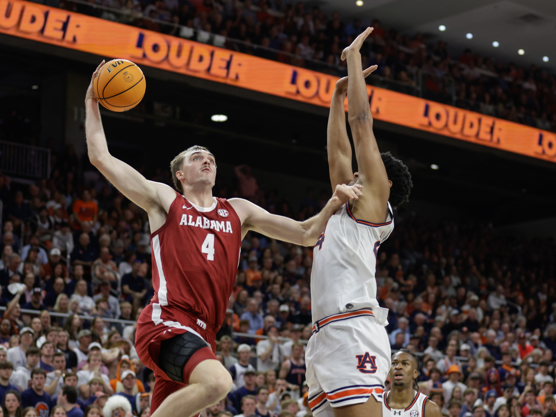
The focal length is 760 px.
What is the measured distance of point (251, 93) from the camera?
1759 cm

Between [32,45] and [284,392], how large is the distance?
838 cm

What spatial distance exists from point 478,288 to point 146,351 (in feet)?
56.4

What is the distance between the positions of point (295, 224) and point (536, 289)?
18.1m

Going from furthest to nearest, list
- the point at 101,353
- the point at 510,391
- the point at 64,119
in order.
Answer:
the point at 64,119, the point at 510,391, the point at 101,353

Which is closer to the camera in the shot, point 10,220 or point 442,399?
point 442,399

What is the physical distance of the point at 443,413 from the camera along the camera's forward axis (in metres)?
11.9

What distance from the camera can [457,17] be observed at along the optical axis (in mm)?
23279

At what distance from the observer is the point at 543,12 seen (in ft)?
74.0

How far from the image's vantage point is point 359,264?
191 inches

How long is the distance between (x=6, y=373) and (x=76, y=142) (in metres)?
10.1

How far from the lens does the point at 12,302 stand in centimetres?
1097

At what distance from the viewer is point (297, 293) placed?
15324mm

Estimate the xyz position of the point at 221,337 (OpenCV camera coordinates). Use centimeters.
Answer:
(-92, 210, 1241)

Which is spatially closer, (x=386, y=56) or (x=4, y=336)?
(x=4, y=336)

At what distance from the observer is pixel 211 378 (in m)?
4.37

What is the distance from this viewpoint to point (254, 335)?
510 inches

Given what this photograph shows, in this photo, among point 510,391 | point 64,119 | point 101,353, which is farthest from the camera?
point 64,119

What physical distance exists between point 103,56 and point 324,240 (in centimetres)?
1136

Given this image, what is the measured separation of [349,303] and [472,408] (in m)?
8.70

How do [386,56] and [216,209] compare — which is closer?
[216,209]

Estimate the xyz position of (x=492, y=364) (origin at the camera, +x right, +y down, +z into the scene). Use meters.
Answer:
(4.01, 2.92, 14.35)

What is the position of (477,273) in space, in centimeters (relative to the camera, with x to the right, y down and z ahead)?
(553, 181, 2125)
